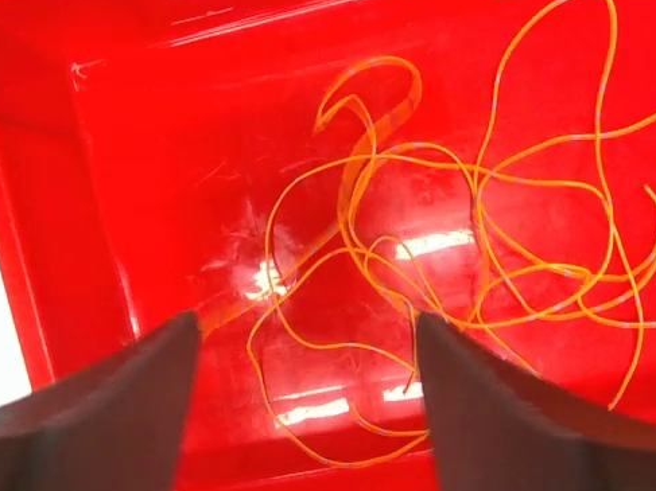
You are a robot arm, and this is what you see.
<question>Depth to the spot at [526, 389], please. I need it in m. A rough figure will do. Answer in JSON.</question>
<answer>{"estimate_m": 0.09}</answer>
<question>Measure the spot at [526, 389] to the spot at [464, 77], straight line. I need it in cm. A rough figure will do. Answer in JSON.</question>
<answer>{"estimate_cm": 23}</answer>
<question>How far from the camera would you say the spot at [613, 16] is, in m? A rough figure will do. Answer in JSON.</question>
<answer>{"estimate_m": 0.29}</answer>
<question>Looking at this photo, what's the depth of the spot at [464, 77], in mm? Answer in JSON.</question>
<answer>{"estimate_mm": 290}</answer>
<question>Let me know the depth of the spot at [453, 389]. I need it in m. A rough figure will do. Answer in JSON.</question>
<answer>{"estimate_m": 0.11}</answer>
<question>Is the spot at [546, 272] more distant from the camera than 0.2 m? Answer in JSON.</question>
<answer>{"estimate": true}</answer>
